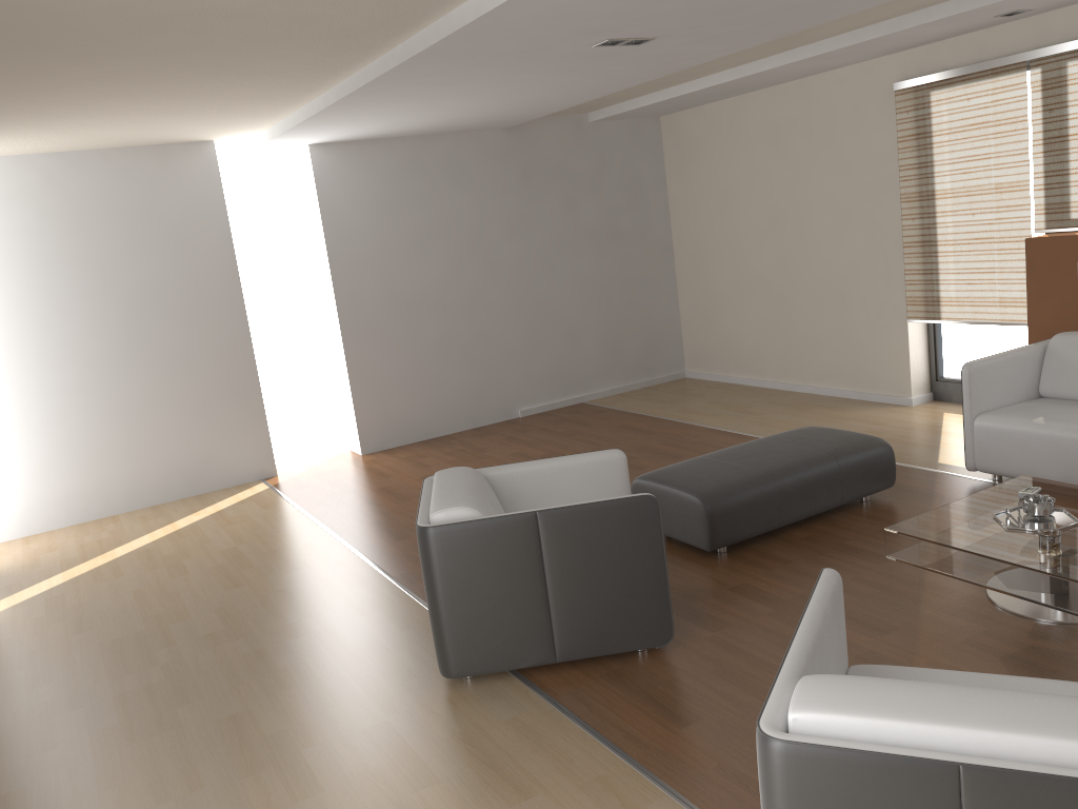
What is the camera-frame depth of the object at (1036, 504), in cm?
371.2
